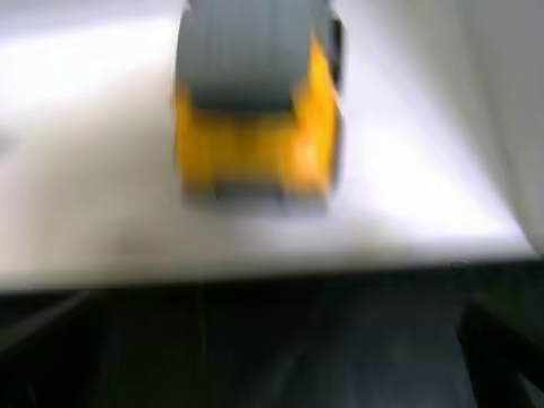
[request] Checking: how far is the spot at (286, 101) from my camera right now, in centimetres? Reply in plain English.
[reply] The spot at (286, 101) has a depth from the camera of 10.2cm.
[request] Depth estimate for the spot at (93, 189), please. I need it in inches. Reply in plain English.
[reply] Relative to the camera, the spot at (93, 189) sits at a depth of 6.3in.
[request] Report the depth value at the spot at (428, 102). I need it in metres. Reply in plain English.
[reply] The spot at (428, 102) appears at a camera distance of 0.164m.
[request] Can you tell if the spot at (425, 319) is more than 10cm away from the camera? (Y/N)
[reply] Y.
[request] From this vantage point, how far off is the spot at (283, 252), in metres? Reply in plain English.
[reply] Seen from the camera, the spot at (283, 252) lies at a depth of 0.147m.
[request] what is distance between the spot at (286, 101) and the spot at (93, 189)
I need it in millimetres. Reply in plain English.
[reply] Measured point to point, the spot at (286, 101) and the spot at (93, 189) are 104mm apart.
